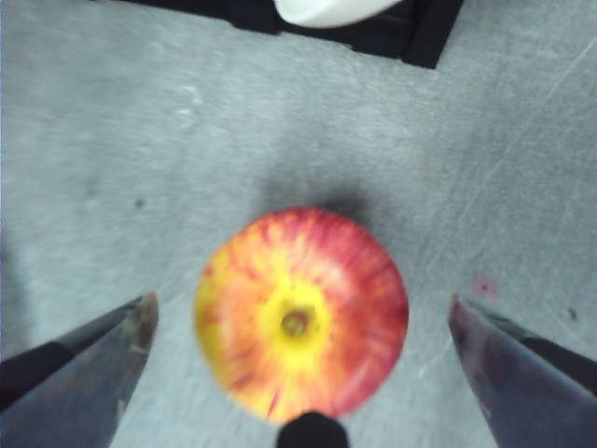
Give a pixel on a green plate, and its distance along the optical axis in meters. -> Not visible
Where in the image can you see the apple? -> (302, 314)
